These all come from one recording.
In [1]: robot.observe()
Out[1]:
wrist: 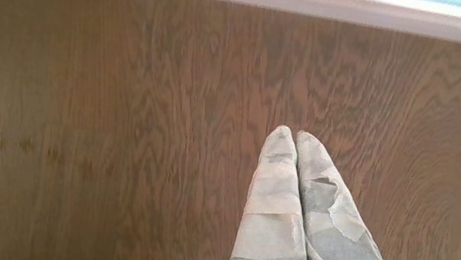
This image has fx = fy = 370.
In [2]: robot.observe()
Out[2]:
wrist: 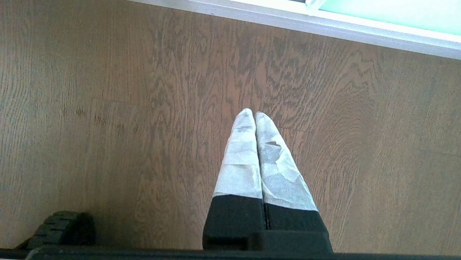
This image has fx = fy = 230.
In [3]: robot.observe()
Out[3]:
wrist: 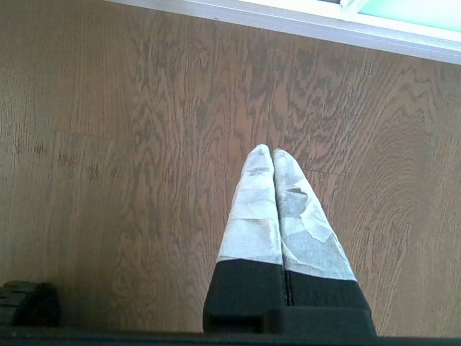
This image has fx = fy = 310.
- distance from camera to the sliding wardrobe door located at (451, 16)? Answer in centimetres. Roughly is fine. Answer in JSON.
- {"estimate_cm": 38}
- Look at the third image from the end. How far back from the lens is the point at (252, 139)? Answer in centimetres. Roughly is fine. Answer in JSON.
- {"estimate_cm": 54}
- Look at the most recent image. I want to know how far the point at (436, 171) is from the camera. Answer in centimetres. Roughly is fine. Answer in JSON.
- {"estimate_cm": 52}
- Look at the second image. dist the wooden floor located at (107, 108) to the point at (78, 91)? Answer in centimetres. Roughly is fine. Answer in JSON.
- {"estimate_cm": 7}
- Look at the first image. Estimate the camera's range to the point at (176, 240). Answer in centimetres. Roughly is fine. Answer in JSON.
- {"estimate_cm": 54}
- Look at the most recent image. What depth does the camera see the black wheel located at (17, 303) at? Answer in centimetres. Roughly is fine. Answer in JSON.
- {"estimate_cm": 45}
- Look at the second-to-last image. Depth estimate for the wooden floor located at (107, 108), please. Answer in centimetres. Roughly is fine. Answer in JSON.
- {"estimate_cm": 51}
